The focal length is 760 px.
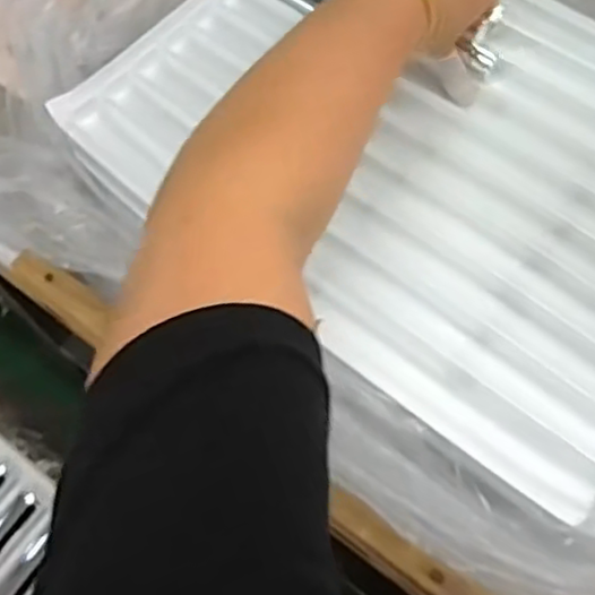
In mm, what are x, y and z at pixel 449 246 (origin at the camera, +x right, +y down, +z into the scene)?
(95, -33, 474)

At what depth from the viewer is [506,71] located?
1.702 feet

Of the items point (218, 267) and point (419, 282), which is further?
point (419, 282)

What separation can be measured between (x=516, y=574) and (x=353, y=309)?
165mm

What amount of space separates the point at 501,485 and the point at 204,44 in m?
0.359

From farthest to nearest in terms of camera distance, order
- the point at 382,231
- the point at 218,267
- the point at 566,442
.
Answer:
the point at 382,231
the point at 566,442
the point at 218,267

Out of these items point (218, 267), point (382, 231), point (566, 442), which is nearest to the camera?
point (218, 267)

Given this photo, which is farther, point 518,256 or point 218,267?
point 518,256

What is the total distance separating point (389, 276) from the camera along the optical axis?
0.469m

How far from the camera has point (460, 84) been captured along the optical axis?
513 millimetres

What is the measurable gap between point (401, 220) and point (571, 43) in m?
0.194

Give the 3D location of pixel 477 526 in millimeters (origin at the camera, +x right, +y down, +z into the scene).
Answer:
(98, 121, 433)

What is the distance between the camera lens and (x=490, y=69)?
0.514 m

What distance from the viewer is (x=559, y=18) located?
534mm

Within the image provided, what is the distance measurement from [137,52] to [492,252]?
11.26 inches

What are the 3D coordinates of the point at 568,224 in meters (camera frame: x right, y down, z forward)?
(0.171, -0.047, 0.476)

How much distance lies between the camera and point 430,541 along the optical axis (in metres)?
0.438

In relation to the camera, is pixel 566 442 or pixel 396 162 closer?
pixel 566 442

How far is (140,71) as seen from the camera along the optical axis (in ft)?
1.735

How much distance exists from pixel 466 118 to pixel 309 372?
30.8 centimetres

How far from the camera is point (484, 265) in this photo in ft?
1.530

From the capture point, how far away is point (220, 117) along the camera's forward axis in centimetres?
31.6

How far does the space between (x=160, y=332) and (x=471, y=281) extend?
10.70 inches
